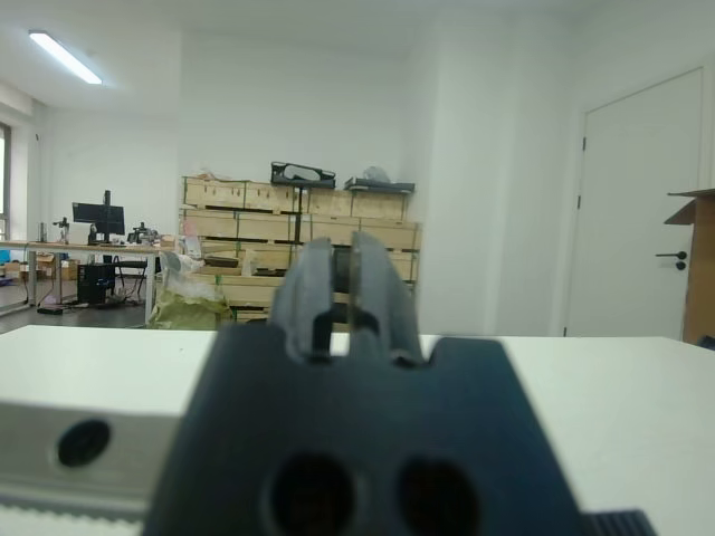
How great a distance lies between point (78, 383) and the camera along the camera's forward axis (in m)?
0.399

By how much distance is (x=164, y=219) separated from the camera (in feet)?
14.282

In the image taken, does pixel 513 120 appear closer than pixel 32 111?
Yes

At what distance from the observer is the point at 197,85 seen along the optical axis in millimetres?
3094

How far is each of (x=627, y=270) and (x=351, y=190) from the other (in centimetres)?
204.6

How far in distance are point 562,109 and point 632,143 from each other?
78.2 centimetres

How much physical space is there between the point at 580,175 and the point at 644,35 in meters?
0.982

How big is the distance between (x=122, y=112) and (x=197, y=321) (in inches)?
145.99

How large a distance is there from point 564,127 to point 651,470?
3.283 metres

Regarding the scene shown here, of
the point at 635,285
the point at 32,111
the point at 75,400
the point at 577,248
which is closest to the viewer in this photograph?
the point at 75,400

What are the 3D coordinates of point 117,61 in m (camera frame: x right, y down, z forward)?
(-2.393, -2.234, 3.476)

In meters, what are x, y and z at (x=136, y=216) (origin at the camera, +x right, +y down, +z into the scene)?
(-2.687, -0.711, 4.327)

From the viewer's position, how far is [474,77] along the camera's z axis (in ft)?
8.897

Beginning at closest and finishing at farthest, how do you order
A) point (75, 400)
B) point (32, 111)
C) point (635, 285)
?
1. point (75, 400)
2. point (635, 285)
3. point (32, 111)

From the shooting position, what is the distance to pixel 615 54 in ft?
7.632

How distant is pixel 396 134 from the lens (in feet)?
10.899

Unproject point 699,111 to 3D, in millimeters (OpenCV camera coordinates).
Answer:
(2022, -897, 1749)

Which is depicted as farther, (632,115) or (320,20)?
(320,20)

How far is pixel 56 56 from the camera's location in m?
3.296

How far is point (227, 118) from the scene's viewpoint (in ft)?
10.270

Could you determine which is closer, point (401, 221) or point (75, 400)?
point (75, 400)

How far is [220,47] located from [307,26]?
857 mm

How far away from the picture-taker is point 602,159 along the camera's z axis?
7.911 ft
